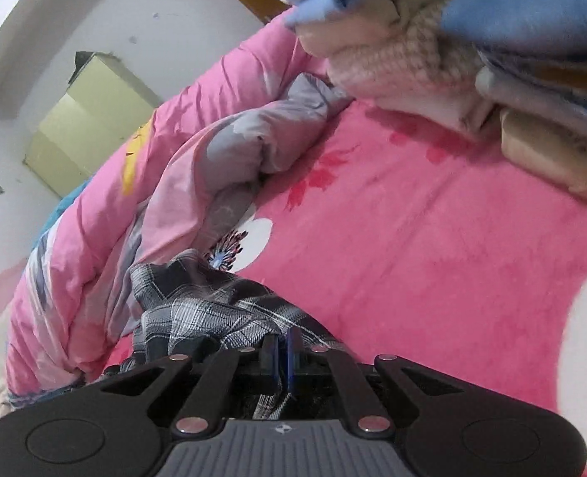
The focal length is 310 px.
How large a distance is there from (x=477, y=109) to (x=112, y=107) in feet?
7.414

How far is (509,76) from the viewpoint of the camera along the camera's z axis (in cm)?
13.3

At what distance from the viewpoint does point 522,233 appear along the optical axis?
0.151 m

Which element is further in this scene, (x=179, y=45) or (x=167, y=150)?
(x=179, y=45)

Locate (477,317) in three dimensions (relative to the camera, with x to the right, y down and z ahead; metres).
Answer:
(0.097, 0.040, 0.140)

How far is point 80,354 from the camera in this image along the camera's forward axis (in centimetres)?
52.4

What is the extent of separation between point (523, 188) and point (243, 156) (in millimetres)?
375

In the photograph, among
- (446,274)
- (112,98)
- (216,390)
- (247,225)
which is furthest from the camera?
(112,98)

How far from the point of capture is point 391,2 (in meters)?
0.163

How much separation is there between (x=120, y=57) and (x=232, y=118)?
235.9cm

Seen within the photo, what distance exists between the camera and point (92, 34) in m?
1.751

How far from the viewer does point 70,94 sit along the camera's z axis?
1623 mm

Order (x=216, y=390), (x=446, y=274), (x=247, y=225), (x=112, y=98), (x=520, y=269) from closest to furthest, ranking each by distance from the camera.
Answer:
(x=216, y=390) < (x=520, y=269) < (x=446, y=274) < (x=247, y=225) < (x=112, y=98)

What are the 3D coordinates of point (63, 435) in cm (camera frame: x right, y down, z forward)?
(-4.6, 3.8, 4.0)

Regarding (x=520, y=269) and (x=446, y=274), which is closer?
(x=520, y=269)

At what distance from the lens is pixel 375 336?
17.9 cm

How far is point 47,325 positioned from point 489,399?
70.9 cm

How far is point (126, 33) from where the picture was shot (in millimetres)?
1839

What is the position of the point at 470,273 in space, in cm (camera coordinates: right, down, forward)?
(10.5, 1.9, 16.2)

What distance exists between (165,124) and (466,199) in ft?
1.696

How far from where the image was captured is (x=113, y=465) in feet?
0.122

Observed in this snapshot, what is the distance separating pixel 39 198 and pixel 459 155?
254.0cm

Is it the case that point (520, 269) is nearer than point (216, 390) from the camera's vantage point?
No
